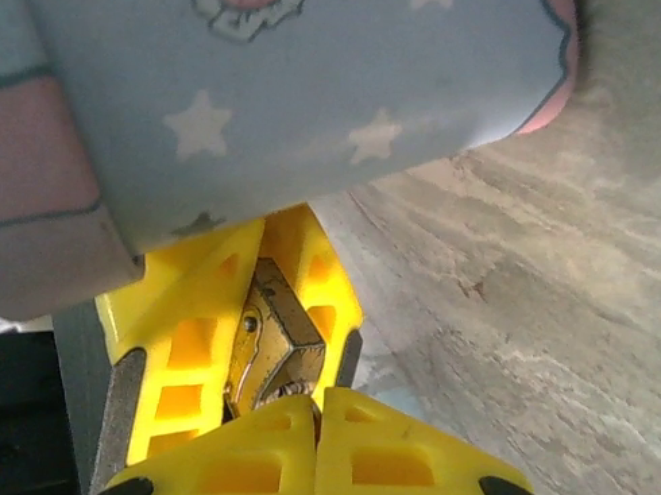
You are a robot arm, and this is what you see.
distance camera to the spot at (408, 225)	14.3 centimetres
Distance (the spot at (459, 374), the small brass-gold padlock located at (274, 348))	6.7 centimetres
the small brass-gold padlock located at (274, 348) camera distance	9.9 centimetres
